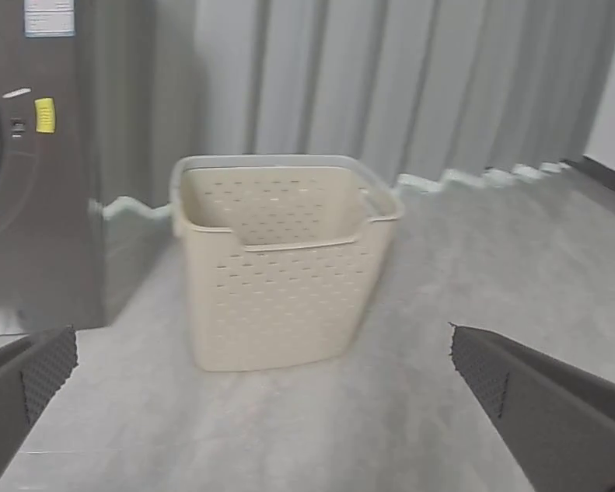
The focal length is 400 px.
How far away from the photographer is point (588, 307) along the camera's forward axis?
3.548 ft

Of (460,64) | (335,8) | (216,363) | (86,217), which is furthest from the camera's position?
(460,64)

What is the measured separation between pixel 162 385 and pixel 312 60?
94.5cm

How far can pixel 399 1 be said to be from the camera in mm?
1091

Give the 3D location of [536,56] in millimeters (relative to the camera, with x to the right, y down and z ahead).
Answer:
(953, -701, 1404)

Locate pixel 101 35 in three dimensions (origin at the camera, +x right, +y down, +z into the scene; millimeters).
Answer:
(-530, -521, 849)

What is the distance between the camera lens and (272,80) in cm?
112.4

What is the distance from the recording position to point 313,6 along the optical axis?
1.01 metres

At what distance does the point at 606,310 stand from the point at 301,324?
92.7 cm

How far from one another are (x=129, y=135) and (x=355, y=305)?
773 mm

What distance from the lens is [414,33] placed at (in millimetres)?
1170

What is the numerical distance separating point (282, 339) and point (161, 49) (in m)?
0.77

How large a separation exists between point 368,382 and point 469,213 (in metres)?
0.90

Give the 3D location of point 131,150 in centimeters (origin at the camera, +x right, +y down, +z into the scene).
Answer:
(-51.2, -26.2, 107.8)

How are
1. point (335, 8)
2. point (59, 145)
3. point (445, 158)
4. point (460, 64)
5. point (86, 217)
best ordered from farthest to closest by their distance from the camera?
point (445, 158), point (460, 64), point (335, 8), point (86, 217), point (59, 145)

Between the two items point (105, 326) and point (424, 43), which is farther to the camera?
point (424, 43)

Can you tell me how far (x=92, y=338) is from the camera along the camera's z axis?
79.5cm

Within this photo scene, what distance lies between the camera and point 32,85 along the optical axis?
47.5cm

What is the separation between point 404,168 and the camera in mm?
1494

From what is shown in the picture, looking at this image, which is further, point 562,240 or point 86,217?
point 562,240

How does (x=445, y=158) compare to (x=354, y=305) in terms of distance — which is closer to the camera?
(x=354, y=305)

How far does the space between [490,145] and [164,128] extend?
1.29 m

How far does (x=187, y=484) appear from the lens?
1.990 feet
